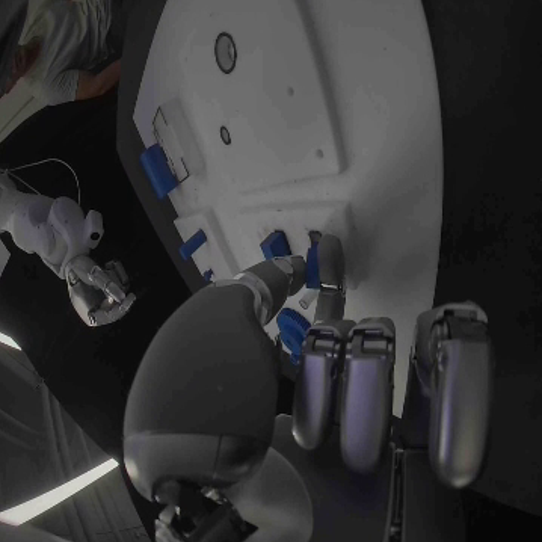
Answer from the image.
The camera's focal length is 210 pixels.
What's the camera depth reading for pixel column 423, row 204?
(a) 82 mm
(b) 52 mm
(a) 82 mm
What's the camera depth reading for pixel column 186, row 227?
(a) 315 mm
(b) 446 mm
(a) 315 mm
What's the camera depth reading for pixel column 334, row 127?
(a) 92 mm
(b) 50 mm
(a) 92 mm
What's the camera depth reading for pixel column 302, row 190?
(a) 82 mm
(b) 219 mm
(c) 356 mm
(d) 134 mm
(d) 134 mm
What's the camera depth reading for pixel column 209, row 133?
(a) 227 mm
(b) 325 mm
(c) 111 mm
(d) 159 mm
(d) 159 mm
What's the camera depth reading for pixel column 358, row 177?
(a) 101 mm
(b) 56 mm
(a) 101 mm
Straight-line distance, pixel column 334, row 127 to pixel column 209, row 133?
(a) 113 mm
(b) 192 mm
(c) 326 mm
(a) 113 mm
